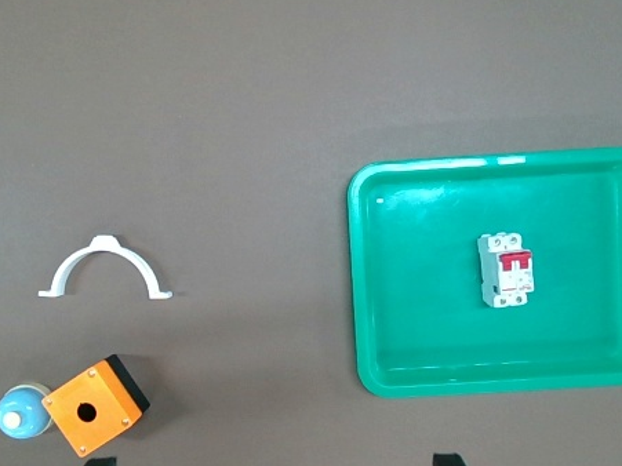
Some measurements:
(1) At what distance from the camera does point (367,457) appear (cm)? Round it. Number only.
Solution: 62
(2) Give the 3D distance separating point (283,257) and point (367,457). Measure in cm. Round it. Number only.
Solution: 26
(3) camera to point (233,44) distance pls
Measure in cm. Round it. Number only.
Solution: 61
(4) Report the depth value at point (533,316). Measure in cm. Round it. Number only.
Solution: 61
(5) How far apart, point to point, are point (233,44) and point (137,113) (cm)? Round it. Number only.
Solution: 13
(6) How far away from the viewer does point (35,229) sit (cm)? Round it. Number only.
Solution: 62
